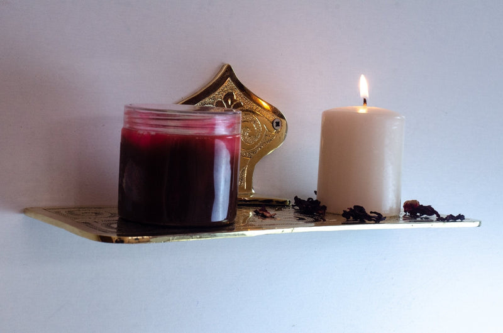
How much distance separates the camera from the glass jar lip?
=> 54.8 centimetres, roughly.
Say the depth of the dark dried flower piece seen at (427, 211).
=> It's roughly 61.4 centimetres from the lens.
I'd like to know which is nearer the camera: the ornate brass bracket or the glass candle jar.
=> That's the glass candle jar.
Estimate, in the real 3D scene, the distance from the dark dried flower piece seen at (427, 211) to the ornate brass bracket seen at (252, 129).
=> They're about 14.1 centimetres apart.
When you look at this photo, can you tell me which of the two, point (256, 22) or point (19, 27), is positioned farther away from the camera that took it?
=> Point (256, 22) is more distant.
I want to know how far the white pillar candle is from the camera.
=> Close to 59.1 centimetres.
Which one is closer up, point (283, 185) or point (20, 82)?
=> Point (20, 82) is nearer.
